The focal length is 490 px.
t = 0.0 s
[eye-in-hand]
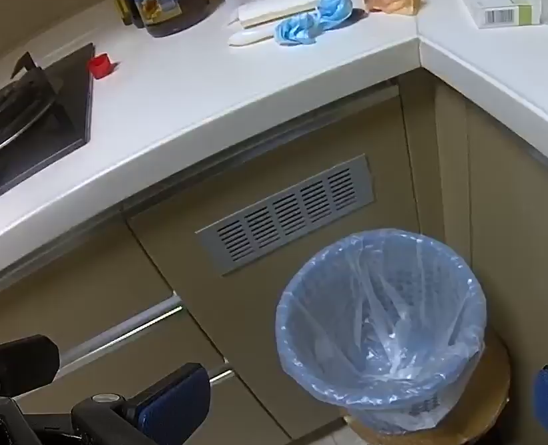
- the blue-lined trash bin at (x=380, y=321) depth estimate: 0.708m
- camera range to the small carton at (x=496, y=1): 0.476m
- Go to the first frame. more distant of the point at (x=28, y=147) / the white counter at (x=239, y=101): the point at (x=28, y=147)
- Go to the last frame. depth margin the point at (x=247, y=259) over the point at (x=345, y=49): 0.119m
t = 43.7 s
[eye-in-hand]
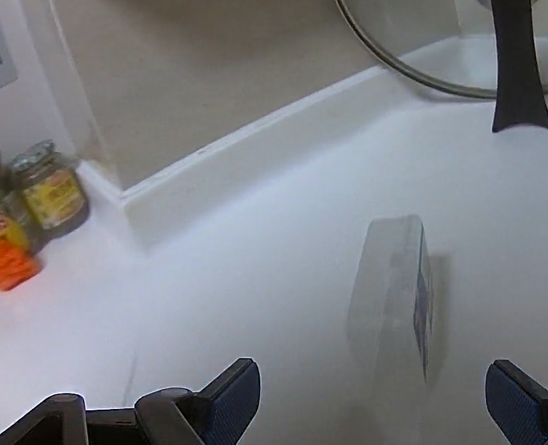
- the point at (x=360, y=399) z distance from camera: 0.235m
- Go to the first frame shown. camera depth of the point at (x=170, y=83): 0.599m
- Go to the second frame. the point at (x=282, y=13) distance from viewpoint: 0.456m
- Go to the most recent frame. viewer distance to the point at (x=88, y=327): 0.369m
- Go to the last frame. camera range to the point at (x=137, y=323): 0.353m
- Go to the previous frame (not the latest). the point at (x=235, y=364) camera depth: 0.767m
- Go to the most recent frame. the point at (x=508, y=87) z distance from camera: 0.415m
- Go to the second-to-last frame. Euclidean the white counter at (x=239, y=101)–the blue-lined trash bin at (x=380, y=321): 0.388m
